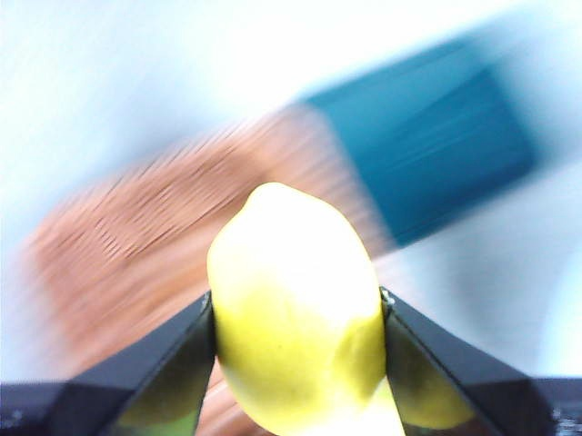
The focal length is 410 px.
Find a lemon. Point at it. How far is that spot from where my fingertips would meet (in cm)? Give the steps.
Where the fingertips would meet: pixel (297, 301), depth ≈ 13.3 cm
Lemon: pixel (292, 276), depth ≈ 10.5 cm
Forward = object depth - fingertip depth = 10.5 - 13.3 = -2.8 cm
Right of the fingertips ≈ -0.1 cm
Down from the fingertips ≈ -1.2 cm
Distance = sqrt(forward^2 + right^2 + down^2) = sqrt((-2.8)^2 + (-0.1)^2 + (-1.2)^2) = 3.0 cm
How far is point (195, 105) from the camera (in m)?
0.356
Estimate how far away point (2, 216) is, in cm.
31.4
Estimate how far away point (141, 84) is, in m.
0.353
